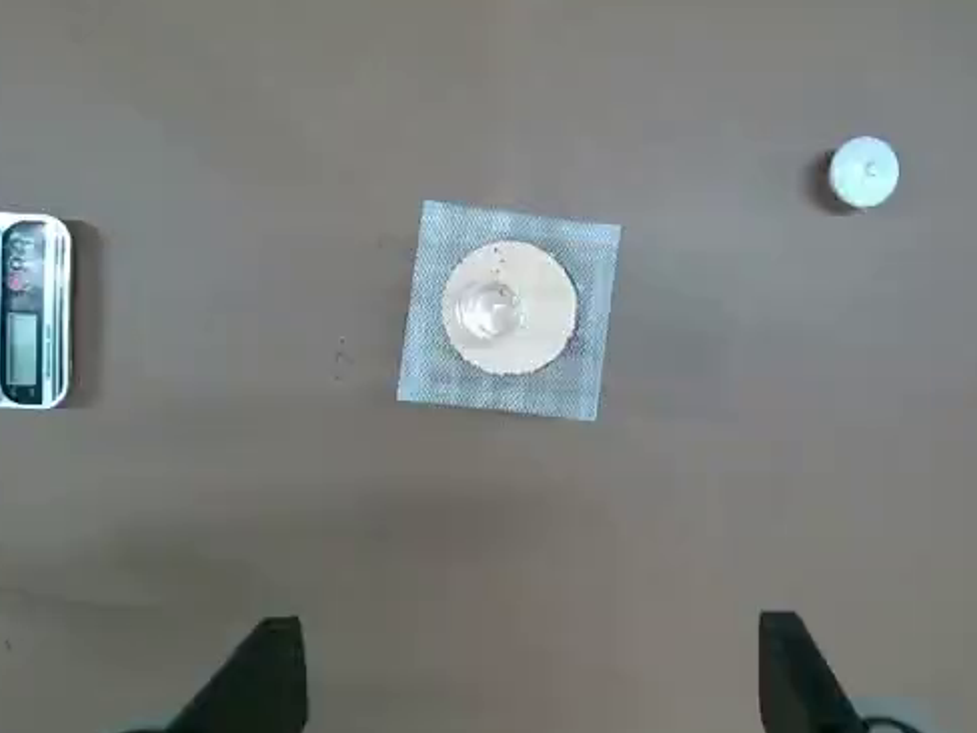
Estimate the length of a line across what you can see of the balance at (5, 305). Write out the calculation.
Real size ≈ 14.7 cm
Edge pixels: (5, 213), (5, 407)
Size in the image = 407 − 213 = 194 px
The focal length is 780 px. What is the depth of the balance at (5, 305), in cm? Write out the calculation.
Distance = focal length × real size ÷ size in the image = 780 × 14.7 ÷ 194 = 59.1 cm
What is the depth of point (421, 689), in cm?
62.2
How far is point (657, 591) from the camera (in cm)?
61.9
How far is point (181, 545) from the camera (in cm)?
61.5
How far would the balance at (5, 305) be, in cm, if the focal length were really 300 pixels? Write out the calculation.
Distance = focal length × real size ÷ size in the image = 300 × 14.7 ÷ 194 = 22.7 cm
